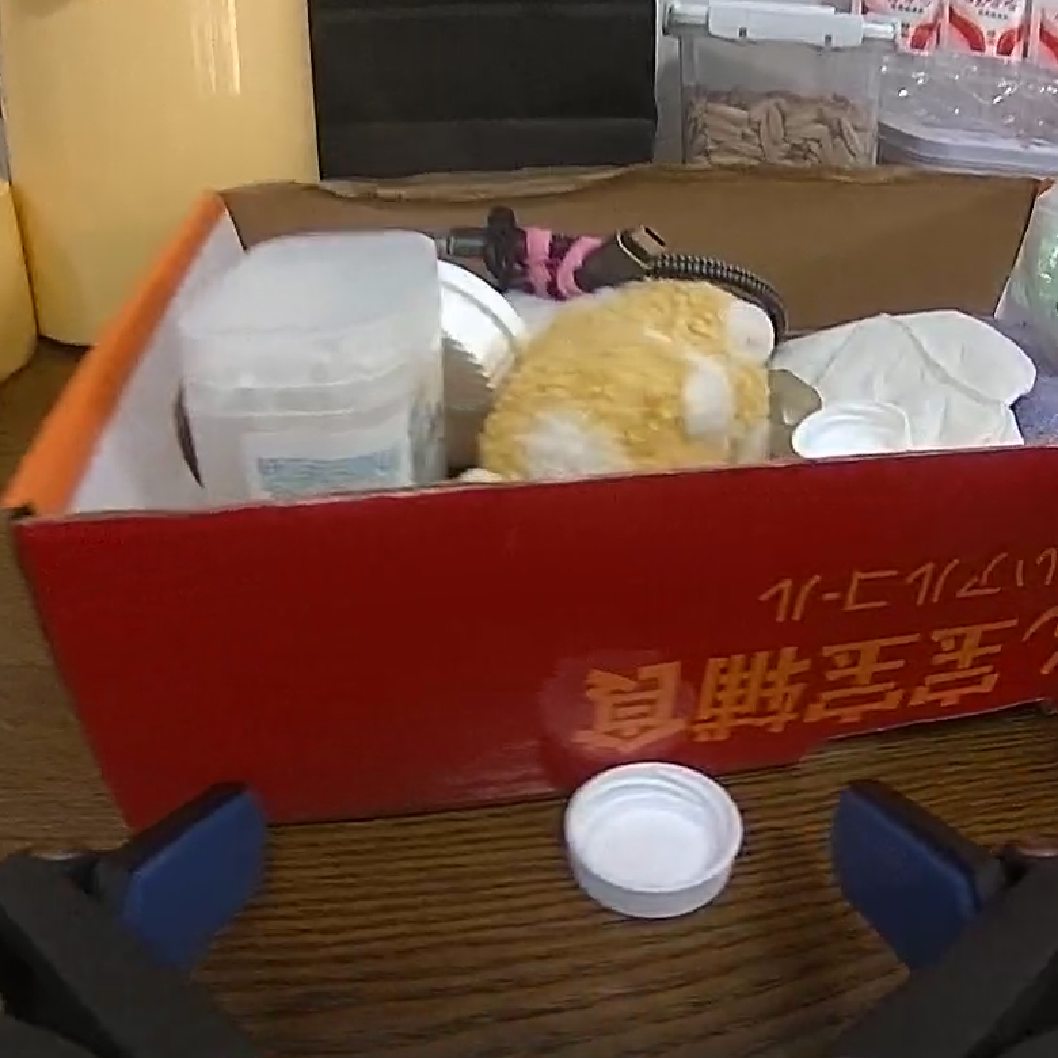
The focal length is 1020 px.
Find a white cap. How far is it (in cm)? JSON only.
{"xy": [653, 844], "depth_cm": 16.7}
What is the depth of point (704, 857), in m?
0.164
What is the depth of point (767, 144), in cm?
48.5
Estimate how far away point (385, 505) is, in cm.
14.1
